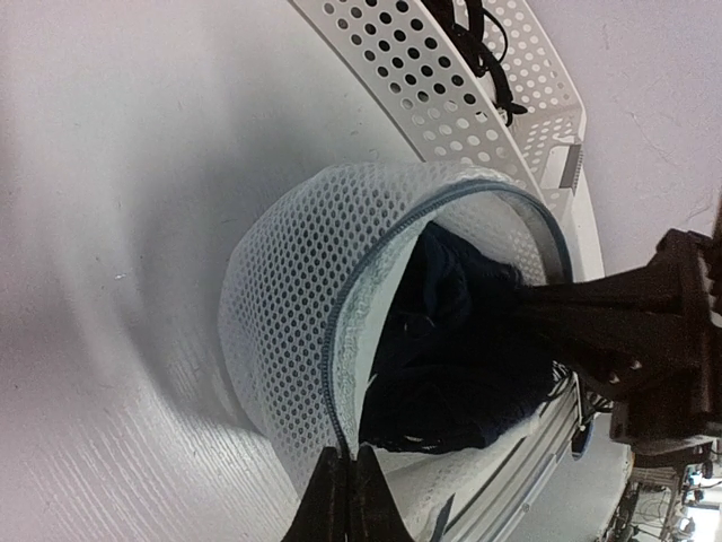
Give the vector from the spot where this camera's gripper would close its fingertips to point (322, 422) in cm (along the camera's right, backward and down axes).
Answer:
(-0.7, -0.6, -1.0)

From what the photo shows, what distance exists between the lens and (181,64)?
185mm

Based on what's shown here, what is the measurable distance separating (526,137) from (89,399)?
45.4cm

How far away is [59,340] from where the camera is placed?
0.463ft

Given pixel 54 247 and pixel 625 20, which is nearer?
pixel 54 247

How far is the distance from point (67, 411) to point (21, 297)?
0.188 ft

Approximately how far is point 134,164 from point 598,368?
0.25 metres

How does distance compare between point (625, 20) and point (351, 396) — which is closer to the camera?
point (351, 396)

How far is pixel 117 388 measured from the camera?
156 mm

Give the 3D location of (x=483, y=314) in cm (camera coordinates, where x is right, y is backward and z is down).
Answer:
(6.1, -17.2, 2.3)

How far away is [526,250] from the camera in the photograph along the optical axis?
15.9 cm

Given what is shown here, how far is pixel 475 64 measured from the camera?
12.40 inches

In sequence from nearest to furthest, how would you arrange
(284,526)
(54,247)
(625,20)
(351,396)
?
1. (351,396)
2. (54,247)
3. (284,526)
4. (625,20)

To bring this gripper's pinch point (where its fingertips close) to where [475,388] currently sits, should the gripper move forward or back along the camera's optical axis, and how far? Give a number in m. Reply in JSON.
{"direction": "forward", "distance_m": 0.074}

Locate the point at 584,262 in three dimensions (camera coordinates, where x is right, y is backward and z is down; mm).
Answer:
(361, -523, -4)

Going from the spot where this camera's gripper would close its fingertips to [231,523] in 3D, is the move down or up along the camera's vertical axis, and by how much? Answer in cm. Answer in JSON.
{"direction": "down", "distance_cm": 9.6}

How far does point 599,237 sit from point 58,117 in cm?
75.7

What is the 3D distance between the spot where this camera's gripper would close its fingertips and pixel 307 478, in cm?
2.0

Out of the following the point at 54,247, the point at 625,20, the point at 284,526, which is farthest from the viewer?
the point at 625,20

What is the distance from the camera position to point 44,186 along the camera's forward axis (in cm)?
14.1

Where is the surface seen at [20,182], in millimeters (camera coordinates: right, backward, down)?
(-157, -133, -39)

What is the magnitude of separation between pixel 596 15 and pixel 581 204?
1.105 ft

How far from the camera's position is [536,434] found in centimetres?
37.9

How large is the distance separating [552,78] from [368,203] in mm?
377

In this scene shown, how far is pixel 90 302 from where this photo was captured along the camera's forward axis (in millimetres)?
153

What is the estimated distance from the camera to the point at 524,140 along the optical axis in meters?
0.39
